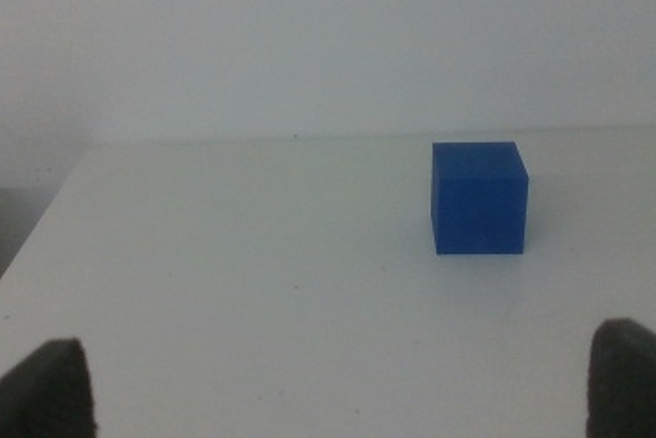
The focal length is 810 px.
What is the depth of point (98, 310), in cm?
45.9
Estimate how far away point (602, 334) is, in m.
0.11
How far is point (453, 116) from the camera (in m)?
0.64
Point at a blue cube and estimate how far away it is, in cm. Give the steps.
Location: (478, 168)
Edges: (479, 143), (479, 253)
Size in the image = 253 - 143 = 110 px
Actual size ~ 6.8 cm
Distance from the camera = focal length * actual size / size in the image = 810 * 6.8 / 110 = 50.1 cm
